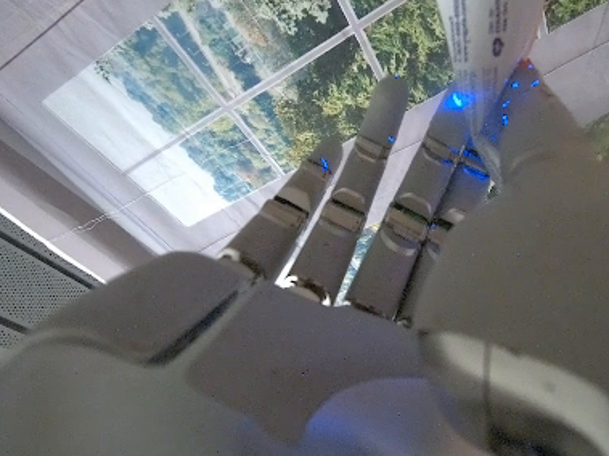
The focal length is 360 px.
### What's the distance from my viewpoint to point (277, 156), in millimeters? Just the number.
541

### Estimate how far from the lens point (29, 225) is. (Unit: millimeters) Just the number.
657

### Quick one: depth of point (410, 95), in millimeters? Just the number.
449

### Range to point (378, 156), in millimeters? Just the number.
132

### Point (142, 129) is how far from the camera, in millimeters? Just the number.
546

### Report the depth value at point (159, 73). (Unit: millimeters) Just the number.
490

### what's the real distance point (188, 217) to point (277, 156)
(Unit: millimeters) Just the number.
191

